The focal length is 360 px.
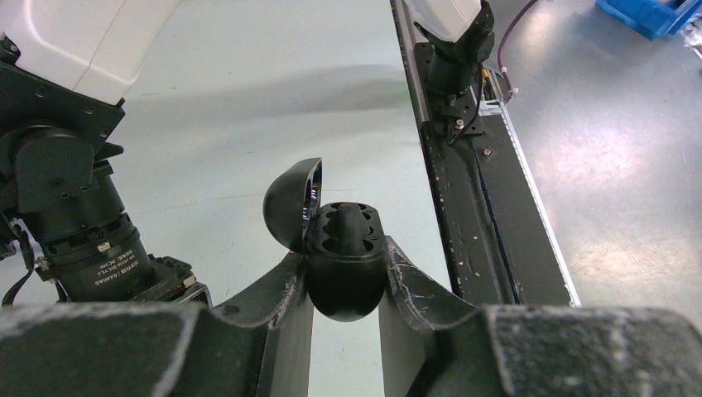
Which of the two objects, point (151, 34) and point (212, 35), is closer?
point (151, 34)

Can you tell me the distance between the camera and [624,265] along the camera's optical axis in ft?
1.33

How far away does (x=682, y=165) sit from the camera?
481 mm

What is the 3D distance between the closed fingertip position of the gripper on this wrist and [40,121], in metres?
0.17

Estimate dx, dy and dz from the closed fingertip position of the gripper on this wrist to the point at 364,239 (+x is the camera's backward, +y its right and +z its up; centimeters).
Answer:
(4.0, 0.5, 0.7)

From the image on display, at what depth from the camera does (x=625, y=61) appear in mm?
592

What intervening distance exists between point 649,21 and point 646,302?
50.6 centimetres

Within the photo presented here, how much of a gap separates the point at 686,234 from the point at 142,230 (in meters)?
0.65

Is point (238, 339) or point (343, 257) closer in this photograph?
point (238, 339)

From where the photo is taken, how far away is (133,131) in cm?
48.7

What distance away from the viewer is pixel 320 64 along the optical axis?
56.7cm

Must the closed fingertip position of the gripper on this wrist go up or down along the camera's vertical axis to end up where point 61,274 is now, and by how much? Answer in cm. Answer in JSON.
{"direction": "down", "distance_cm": 3.2}

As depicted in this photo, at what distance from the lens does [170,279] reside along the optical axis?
0.28m

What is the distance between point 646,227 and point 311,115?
45.4 cm

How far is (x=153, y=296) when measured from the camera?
265 millimetres

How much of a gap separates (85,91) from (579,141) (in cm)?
55.6

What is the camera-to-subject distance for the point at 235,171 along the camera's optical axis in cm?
45.8

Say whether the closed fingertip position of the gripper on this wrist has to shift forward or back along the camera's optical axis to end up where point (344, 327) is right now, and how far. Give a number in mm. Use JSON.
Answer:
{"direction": "back", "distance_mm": 44}

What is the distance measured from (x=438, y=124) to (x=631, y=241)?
0.27m

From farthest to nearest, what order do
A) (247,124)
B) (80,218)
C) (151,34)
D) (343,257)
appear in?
(247,124) > (80,218) > (151,34) > (343,257)

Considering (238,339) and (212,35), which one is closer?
(238,339)

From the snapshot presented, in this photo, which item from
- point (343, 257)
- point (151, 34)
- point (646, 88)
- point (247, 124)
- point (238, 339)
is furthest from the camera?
point (646, 88)

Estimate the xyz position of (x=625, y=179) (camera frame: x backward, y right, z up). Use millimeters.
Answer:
(-466, 359, 25)

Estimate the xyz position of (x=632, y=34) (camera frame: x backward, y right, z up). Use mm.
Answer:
(-630, 497, 294)

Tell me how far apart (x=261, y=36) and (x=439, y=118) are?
336mm

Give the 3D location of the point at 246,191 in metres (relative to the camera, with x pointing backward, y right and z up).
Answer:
(-0.443, -0.134, 0.009)

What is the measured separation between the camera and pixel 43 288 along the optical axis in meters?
0.38
